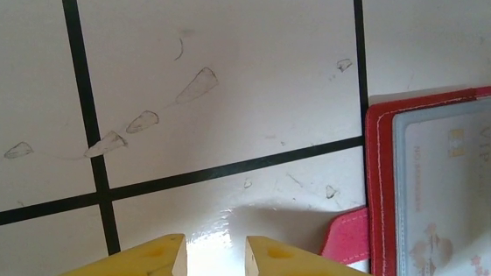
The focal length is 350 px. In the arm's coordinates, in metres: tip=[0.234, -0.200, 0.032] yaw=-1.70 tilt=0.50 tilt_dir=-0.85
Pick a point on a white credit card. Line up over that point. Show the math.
White credit card: at (443, 152)
Spot straight below the gripper: (191, 220)
Offset right in the image ≈ 0.103 m
Offset up in the image ≈ 0.018 m
Image right, in the arm's axes = (cos(yaw), sin(yaw)) = (cos(-1.70), sin(-1.70)) = (-0.129, -0.992)
Image up, in the arm's axes = (-sin(yaw), cos(yaw)) = (0.992, -0.129)
Move = offset right × image right + offset up × image up = 0.103 × (-0.129, -0.992) + 0.018 × (0.992, -0.129) = (0.005, -0.104) m
Goal = tip + move = (0.234, -0.200) + (0.005, -0.104) = (0.239, -0.304) m
Length of the move = √(0.005² + (-0.104)²) = 0.104 m
Lined up already (within 0.02 m)? 0.104 ≥ 0.02, so no
